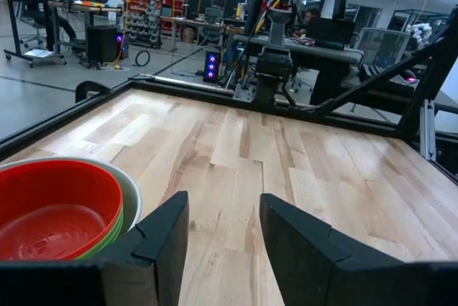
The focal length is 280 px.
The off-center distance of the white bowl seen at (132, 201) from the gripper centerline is 0.068 metres left.
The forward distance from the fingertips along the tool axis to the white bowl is 0.109 metres.
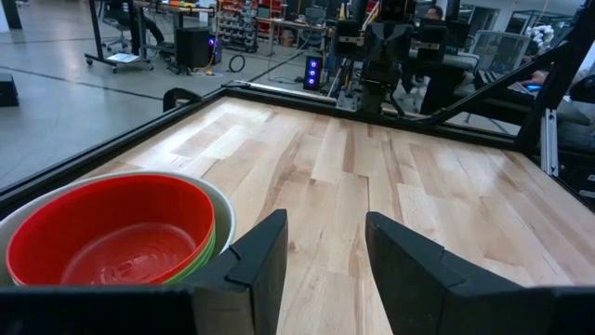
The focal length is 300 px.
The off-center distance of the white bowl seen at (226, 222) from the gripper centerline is 0.067 metres left.
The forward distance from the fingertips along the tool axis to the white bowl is 0.105 metres.
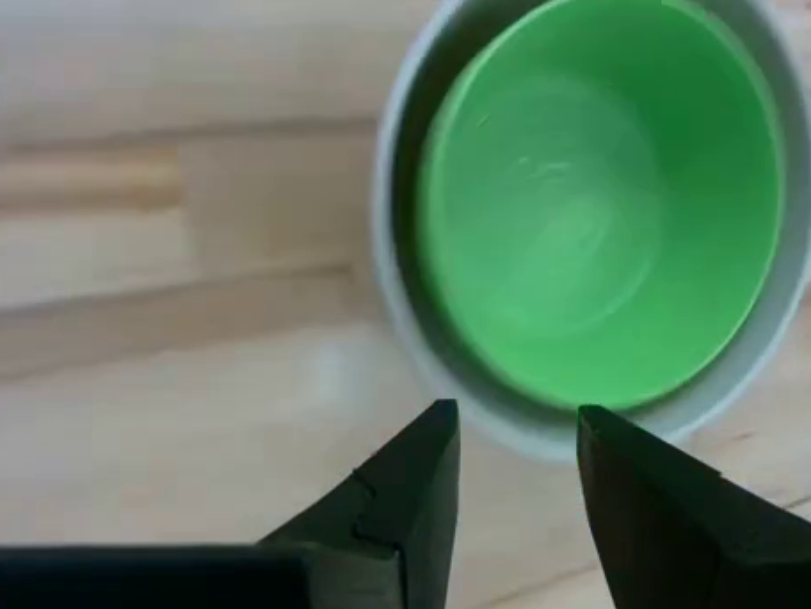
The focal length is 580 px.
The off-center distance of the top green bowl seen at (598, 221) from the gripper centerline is 0.041 metres right.
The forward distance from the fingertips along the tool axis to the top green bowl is 0.131 metres.
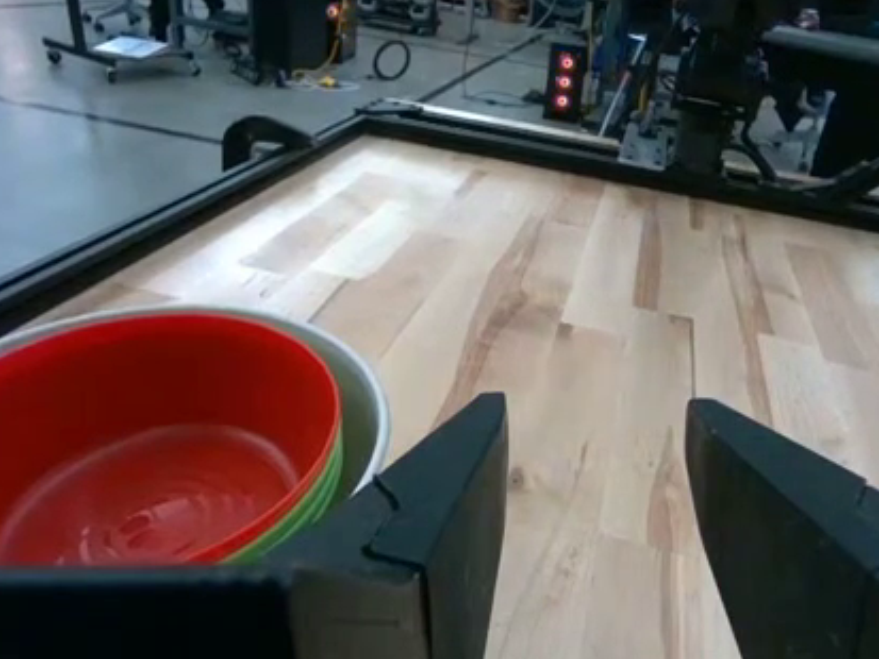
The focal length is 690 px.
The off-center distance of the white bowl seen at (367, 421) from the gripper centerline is 0.067 metres left.
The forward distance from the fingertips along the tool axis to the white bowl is 0.106 metres.
